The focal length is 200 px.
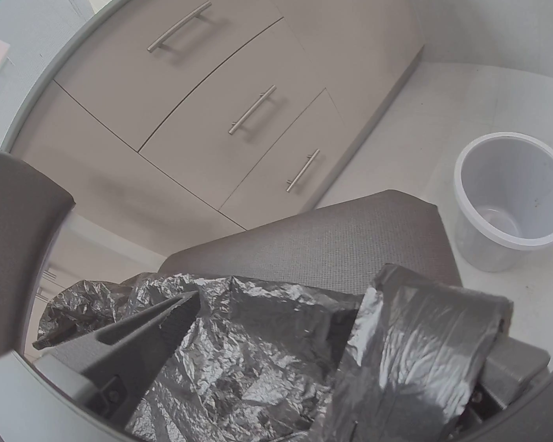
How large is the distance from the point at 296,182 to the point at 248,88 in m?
0.293

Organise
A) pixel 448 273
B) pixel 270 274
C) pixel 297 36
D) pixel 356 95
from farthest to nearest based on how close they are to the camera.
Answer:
pixel 356 95, pixel 297 36, pixel 270 274, pixel 448 273

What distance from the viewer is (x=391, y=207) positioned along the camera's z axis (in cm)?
12.8

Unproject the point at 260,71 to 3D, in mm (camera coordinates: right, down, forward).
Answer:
(-40, -333, 383)

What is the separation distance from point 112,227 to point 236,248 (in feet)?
1.122

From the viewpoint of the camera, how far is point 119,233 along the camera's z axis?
378 millimetres

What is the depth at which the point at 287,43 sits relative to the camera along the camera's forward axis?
0.375 m

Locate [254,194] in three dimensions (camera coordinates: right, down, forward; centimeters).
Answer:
(-5.8, -6.9, 52.5)

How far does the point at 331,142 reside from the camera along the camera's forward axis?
59.3cm

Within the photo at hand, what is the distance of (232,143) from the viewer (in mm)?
432

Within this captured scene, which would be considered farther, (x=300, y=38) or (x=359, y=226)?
(x=300, y=38)

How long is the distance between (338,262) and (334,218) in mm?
39

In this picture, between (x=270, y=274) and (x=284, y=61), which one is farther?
(x=284, y=61)

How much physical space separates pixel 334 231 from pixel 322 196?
25.15 inches

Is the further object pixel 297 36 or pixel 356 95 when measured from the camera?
pixel 356 95

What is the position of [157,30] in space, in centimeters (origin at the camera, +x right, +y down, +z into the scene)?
(-22.7, -33.5, 24.2)

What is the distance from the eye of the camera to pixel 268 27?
0.338m

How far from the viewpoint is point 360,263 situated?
0.399 feet

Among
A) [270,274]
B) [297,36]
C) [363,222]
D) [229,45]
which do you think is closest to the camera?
[363,222]

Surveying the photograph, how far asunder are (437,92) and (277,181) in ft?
2.747

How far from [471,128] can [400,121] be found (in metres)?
0.286

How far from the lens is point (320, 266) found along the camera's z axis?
5.40 inches

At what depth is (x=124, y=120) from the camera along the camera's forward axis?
0.294m
